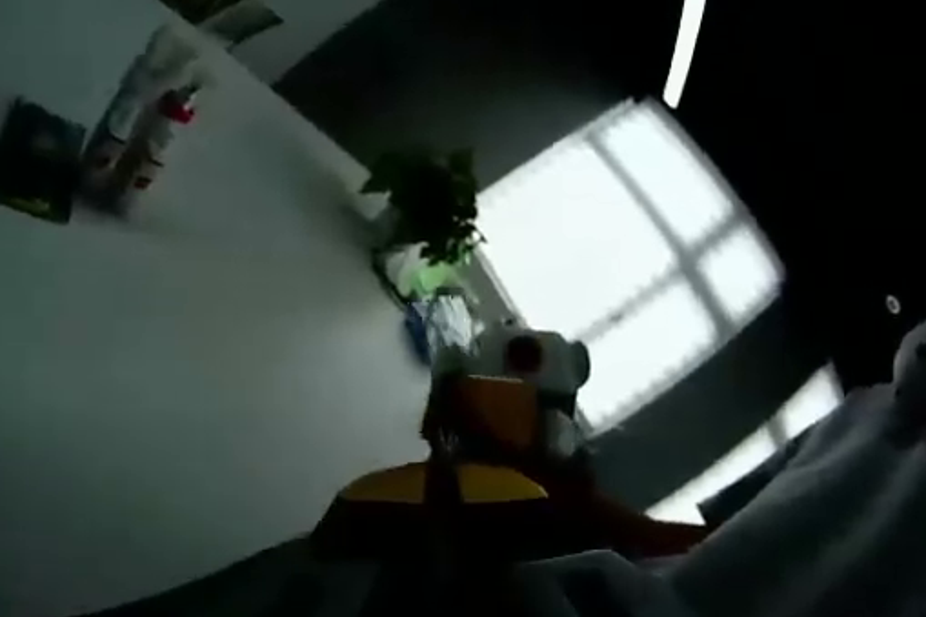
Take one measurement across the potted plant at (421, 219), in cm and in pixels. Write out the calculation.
True size ≈ 26.9 cm
Edges: (385, 226), (474, 211)
Size in the image = √((474 - 385)² + (226 - 211)²) = 90 px
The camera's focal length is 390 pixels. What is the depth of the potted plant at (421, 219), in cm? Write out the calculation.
Distance = focal length × true size / size in the image = 390 × 26.9 / 90 = 116.6 cm
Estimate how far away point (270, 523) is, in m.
0.276
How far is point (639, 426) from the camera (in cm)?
210.5
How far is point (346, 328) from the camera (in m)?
0.661
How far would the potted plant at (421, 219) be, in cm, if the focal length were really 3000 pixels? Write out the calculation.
Distance = focal length × true size / size in the image = 3000 × 26.9 / 90 = 896.7 cm
